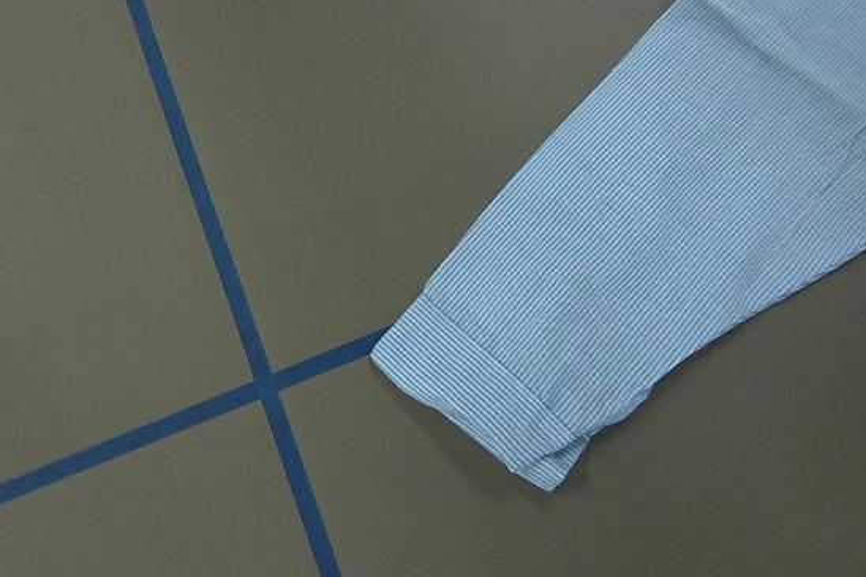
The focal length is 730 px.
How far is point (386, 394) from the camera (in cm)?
38.7
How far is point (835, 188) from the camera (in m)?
0.406
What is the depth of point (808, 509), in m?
0.366
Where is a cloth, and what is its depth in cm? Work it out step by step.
Location: (724, 169)
Edge pixels: (614, 70), (820, 275)
Apparent size = √((820 - 614)² + (275 - 70)²) = 291 px
Physical size ≈ 15.7 cm
Depth = focal length × physical size / apparent size = 730 × 15.7 / 291 = 39.4 cm
